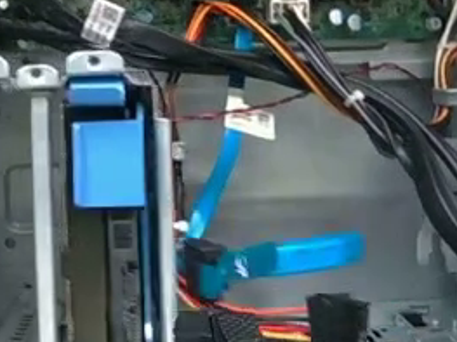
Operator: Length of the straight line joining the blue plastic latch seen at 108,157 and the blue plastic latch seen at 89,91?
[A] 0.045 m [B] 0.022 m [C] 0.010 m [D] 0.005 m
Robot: B
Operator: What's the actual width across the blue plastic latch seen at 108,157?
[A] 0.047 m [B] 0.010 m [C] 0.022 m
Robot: C
